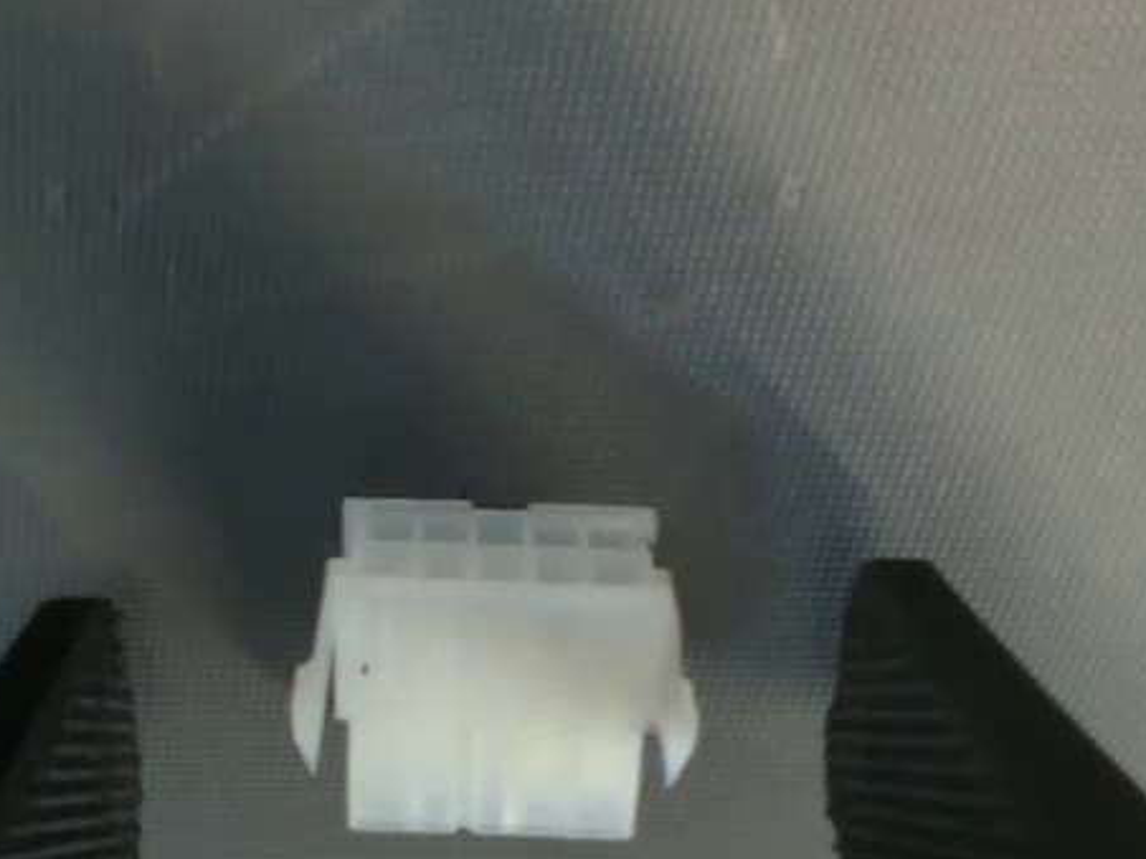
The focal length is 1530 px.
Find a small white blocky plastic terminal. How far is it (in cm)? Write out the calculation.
Location: (498, 647)
Opposite edges: (490, 832), (501, 513)
Size in the image = sqrt((501 - 490)^2 + (832 - 513)^2) = 319 px
Actual size: about 2.3 cm
Depth = focal length * actual size / size in the image = 1530 * 2.3 / 319 = 11.0 cm
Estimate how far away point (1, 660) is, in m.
0.10
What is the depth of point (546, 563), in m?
0.11
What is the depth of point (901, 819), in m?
0.11
